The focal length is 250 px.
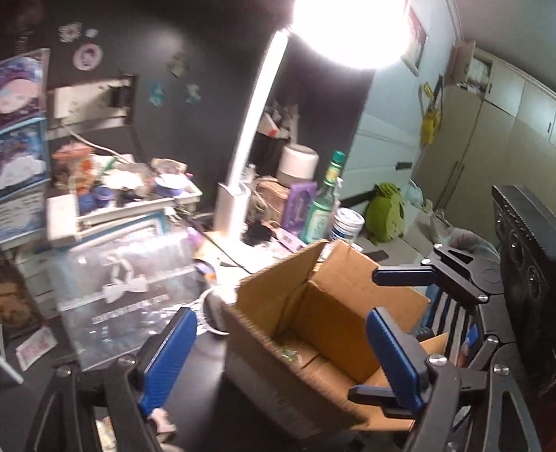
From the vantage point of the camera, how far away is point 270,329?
1.060 feet

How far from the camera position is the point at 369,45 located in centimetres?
27.8

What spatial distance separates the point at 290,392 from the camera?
0.175 m

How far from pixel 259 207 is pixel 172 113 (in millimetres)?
301

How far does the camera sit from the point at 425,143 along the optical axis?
211.7 centimetres

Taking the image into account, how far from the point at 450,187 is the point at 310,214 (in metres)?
2.417

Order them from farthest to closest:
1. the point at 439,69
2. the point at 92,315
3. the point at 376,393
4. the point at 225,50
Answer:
the point at 439,69 → the point at 225,50 → the point at 92,315 → the point at 376,393

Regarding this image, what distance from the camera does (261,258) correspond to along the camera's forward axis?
48.7 cm

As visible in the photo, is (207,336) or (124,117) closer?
(207,336)

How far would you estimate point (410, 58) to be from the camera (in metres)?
1.091

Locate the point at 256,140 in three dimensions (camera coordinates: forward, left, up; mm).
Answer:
(610, 54, 219)

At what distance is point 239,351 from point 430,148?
275.2cm

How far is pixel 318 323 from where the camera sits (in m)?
0.334

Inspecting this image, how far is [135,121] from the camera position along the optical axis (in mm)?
396

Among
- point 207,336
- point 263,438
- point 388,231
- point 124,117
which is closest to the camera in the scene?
point 263,438

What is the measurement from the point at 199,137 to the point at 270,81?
225mm

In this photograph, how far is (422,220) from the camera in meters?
1.489

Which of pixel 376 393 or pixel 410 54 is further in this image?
pixel 410 54

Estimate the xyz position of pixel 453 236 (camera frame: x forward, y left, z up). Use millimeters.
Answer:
(1329, -1145, -52)

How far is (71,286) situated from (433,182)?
112.92 inches

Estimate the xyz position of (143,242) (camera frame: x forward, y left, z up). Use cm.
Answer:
(32.1, 19.5, -2.2)

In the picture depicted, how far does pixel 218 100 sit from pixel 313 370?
1.835 ft

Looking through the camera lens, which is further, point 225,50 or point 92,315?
point 225,50
